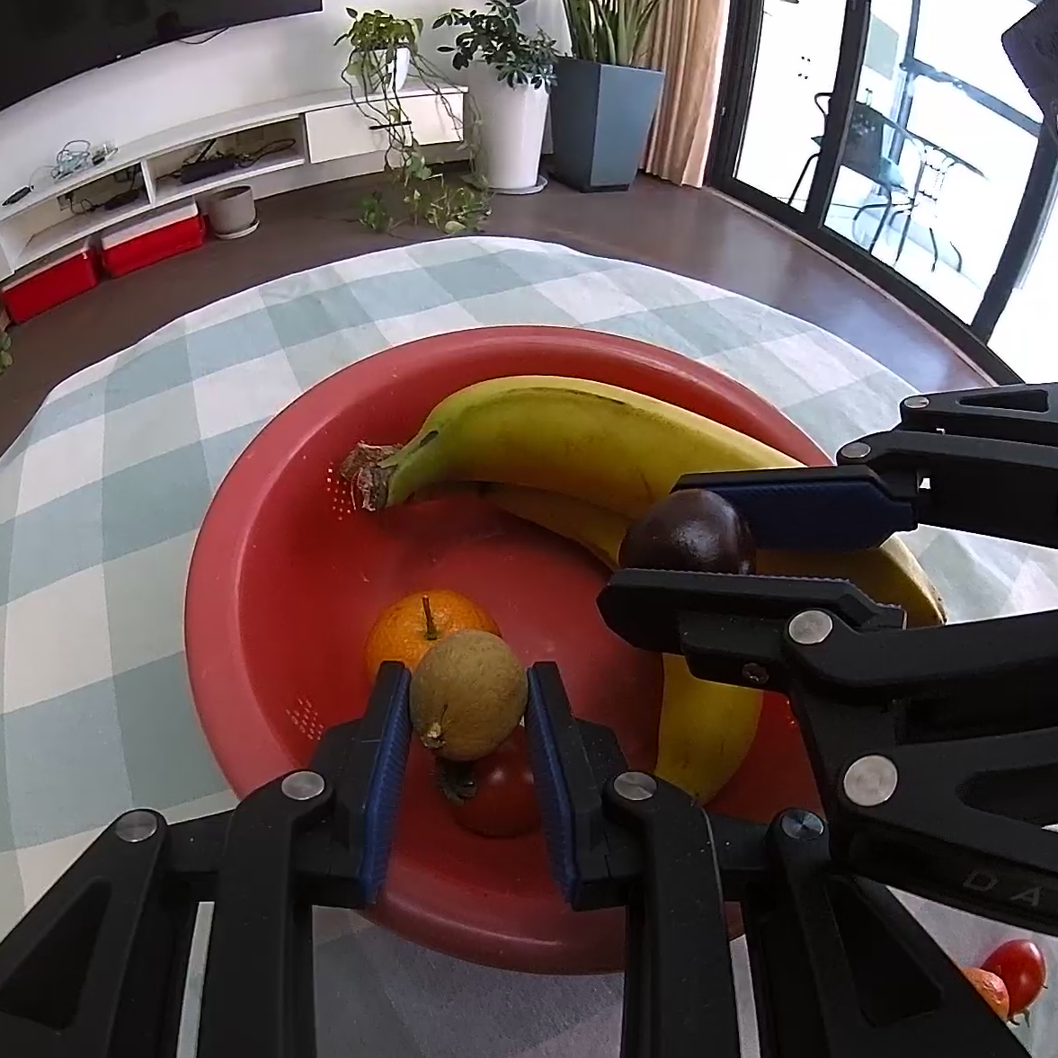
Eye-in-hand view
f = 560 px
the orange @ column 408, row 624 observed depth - 148 millimeters.
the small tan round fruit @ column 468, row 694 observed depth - 107 millimeters.
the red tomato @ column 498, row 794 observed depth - 123 millimeters.
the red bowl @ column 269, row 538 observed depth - 143 millimeters.
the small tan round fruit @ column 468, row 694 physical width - 27 millimeters.
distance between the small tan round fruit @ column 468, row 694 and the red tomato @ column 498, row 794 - 35 millimeters.
